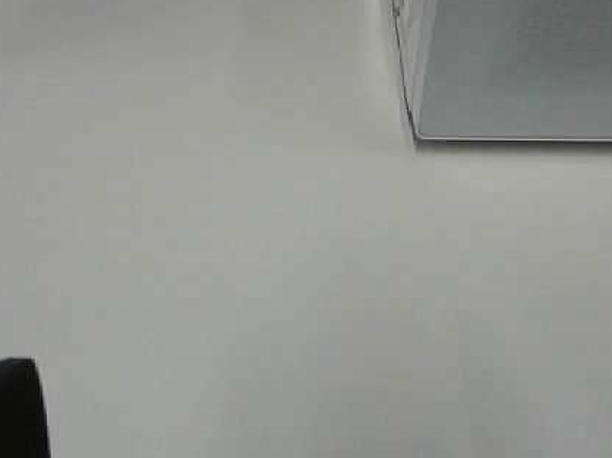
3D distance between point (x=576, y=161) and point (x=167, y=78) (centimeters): 28.4
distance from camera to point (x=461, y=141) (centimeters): 46.0
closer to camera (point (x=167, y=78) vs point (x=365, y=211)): point (x=365, y=211)
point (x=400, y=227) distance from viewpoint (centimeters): 42.1
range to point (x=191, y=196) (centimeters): 43.9
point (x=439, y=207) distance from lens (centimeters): 43.1
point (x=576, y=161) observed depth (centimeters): 44.2
